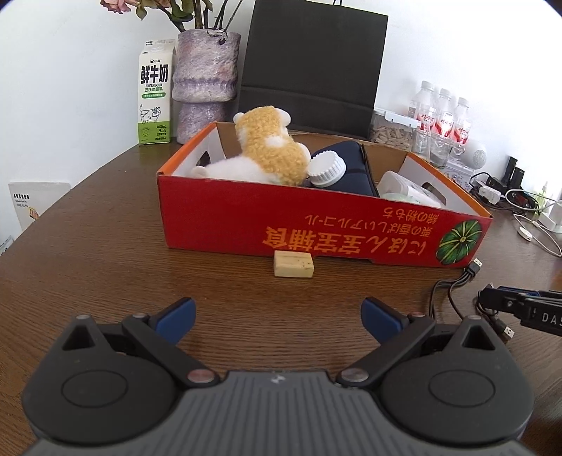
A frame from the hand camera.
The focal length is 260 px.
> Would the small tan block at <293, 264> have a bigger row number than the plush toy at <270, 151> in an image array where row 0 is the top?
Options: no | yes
yes
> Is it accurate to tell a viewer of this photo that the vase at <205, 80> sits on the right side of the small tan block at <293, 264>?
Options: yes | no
no
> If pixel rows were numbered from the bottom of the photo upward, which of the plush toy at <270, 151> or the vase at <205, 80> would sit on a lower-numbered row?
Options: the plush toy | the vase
the plush toy
